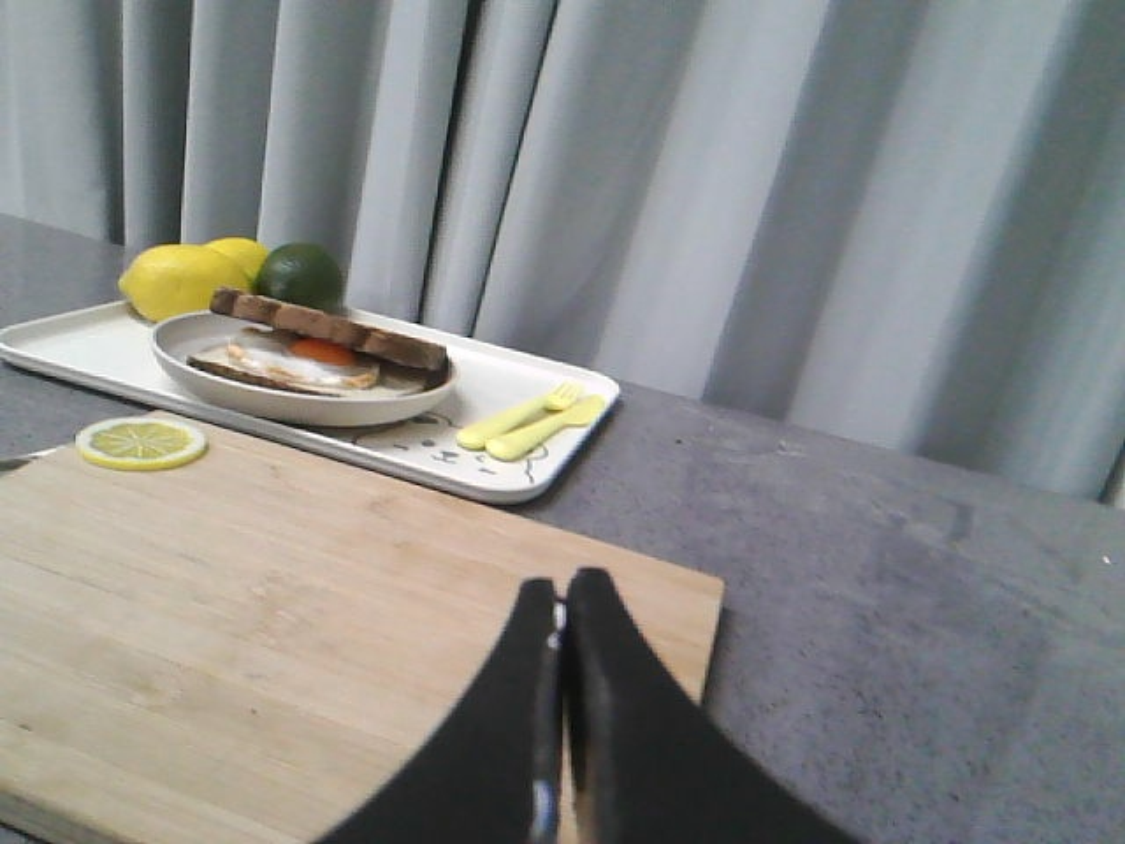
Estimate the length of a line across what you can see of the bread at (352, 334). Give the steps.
Actual span ≈ 15.5 cm
Edges: (212, 295), (447, 362)
Span in pixels = √((447 - 212)² + (362 - 295)²) = 244 px
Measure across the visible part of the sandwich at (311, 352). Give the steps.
Actual span ≈ 14.2 cm
Edges: (233, 334), (440, 384)
Span in pixels = √((440 - 233)² + (384 - 334)²) = 213 px
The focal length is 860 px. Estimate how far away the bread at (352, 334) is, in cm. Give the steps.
Depth = focal length · actual span / span in pixels = 860 · 15.5 / 244 = 54.6 cm
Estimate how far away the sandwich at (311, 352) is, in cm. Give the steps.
Depth = focal length · actual span / span in pixels = 860 · 14.2 / 213 = 57.3 cm
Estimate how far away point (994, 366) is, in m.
0.721
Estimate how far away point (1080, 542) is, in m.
0.604
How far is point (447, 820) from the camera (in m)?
0.063
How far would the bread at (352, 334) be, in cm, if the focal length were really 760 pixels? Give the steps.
Depth = focal length · actual span / span in pixels = 760 · 15.5 / 244 = 48.3 cm
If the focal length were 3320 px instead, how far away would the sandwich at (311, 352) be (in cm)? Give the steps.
Depth = focal length · actual span / span in pixels = 3320 · 14.2 / 213 = 221.3 cm
